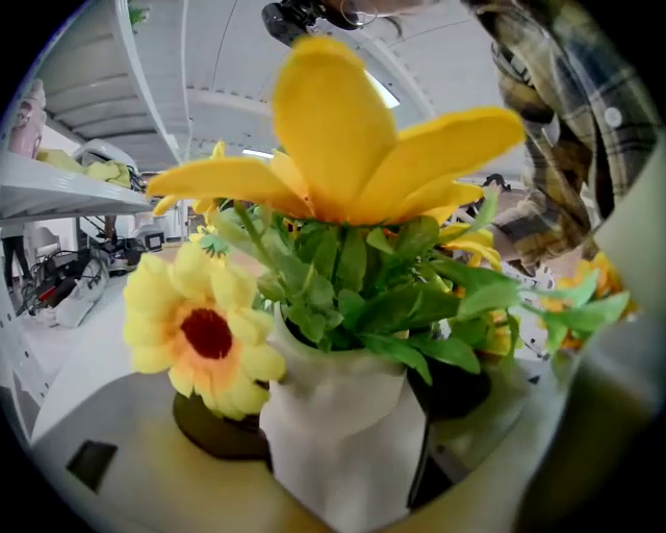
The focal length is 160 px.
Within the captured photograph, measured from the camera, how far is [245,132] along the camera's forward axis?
257.0cm

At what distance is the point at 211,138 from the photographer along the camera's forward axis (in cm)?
254.8
